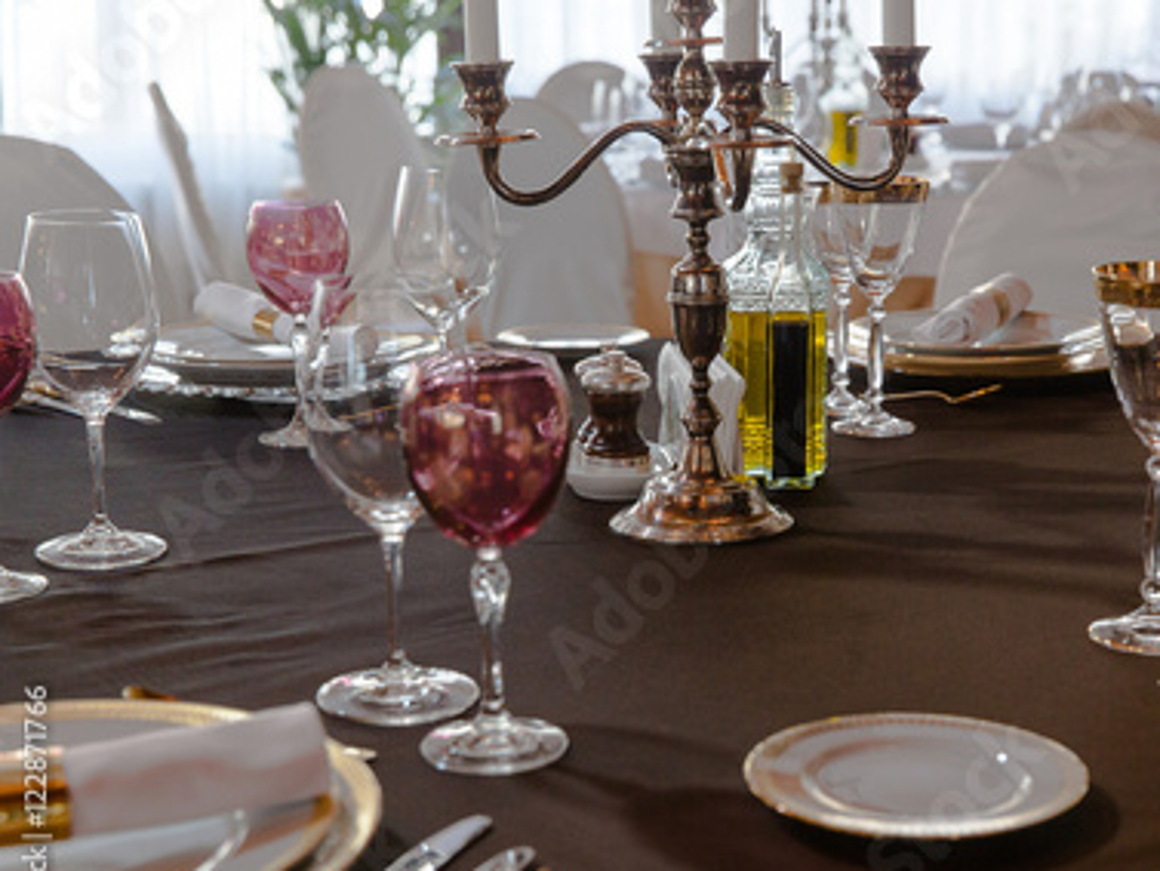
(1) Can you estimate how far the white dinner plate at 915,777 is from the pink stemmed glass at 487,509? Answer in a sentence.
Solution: My estimate is 22 cm.
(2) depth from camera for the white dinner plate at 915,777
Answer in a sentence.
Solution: The white dinner plate at 915,777 sits about 117 cm away.
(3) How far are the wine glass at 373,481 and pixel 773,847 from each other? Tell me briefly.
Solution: Roughly 27 cm in a straight line.
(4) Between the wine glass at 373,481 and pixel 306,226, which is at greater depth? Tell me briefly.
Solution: Probably pixel 306,226.
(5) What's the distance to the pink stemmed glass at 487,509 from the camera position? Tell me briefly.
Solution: 119 cm or so.
